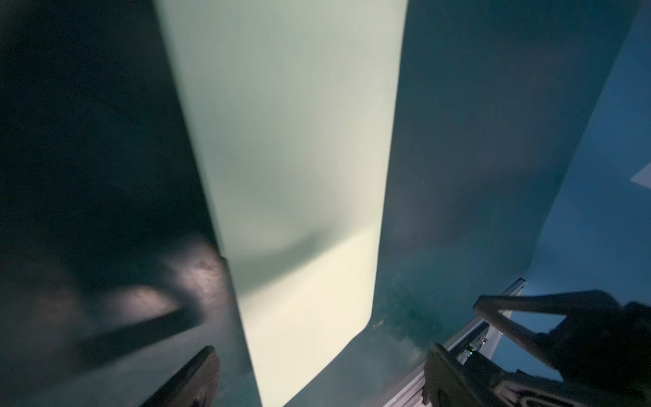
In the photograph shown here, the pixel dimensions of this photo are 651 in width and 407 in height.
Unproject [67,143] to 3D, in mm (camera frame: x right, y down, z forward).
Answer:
(-73, -19, 65)

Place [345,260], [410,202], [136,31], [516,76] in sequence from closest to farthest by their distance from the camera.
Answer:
[136,31]
[345,260]
[410,202]
[516,76]

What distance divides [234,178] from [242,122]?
0.021 meters

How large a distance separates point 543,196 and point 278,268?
49.7 cm

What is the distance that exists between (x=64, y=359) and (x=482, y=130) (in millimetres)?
288

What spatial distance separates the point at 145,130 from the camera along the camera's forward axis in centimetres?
7.3

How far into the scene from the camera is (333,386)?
0.200m

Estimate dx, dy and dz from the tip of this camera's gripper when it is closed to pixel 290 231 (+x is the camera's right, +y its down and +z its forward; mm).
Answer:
(-16, -43, 25)

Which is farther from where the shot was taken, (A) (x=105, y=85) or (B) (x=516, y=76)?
(B) (x=516, y=76)

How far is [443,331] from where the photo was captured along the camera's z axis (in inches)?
12.91

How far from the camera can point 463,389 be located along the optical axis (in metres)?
0.068

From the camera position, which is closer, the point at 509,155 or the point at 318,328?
the point at 318,328

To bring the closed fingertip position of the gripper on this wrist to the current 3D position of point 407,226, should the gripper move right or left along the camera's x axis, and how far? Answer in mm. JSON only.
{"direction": "right", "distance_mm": 69}

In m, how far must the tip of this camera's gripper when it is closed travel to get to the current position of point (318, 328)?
0.069

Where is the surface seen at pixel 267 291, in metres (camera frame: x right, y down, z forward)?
(-0.030, 0.038, 0.123)

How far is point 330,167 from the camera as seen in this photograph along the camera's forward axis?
0.120 m

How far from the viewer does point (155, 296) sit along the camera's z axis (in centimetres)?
9.2

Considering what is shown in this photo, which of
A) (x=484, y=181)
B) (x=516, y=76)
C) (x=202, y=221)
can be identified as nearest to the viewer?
(x=202, y=221)

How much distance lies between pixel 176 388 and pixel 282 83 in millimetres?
106

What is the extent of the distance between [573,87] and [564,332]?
311 mm

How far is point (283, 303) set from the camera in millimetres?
133

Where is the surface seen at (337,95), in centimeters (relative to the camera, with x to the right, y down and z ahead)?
(0.8, -5.3, 10.8)

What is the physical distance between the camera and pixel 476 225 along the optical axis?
0.265 meters

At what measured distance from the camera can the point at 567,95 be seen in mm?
293

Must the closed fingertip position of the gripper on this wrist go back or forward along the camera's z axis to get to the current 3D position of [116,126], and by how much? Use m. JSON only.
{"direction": "back", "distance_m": 0.025}

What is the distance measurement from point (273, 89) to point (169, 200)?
0.056 metres
